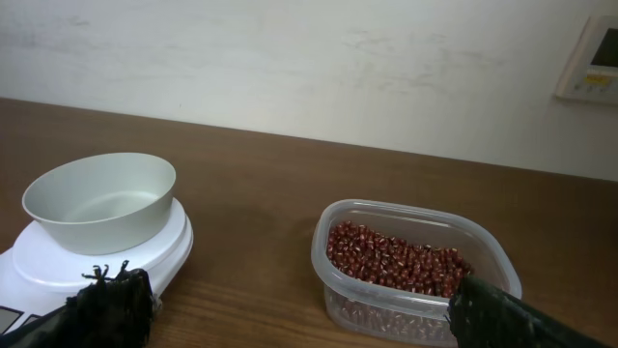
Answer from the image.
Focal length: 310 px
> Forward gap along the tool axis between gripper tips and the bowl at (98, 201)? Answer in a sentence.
The approach-axis offset between the TCP and the bowl at (98, 201) is 8.3 inches.
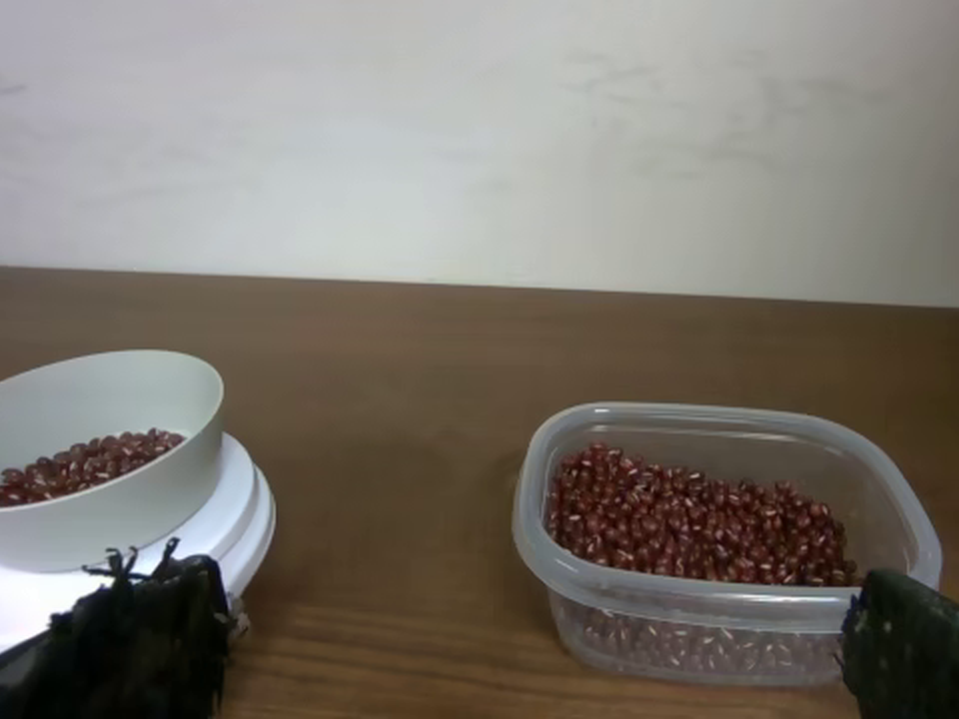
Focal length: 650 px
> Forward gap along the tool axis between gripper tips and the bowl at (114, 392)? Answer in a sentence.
The approach-axis offset between the TCP and the bowl at (114, 392) is 8.7 inches.
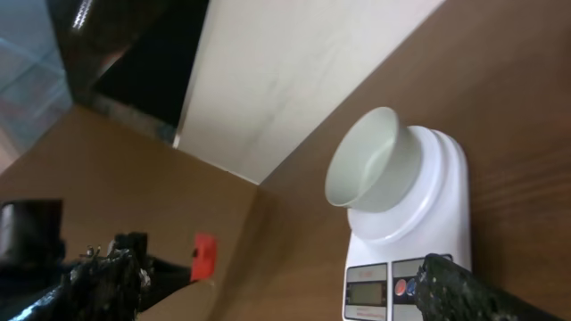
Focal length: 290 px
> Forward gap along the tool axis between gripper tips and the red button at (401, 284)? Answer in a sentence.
The approach-axis offset between the TCP and the red button at (401, 284) is 4.8 inches.
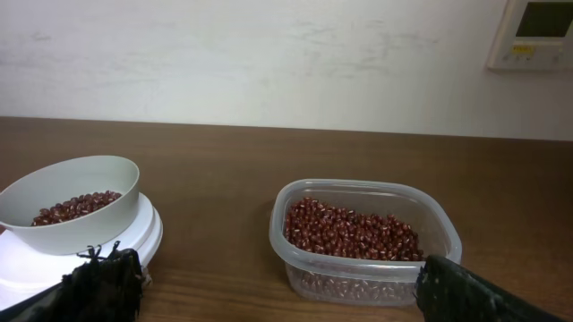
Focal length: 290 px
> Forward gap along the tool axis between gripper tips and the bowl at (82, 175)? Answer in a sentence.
The approach-axis offset between the TCP and the bowl at (82, 175) is 8.6 inches.
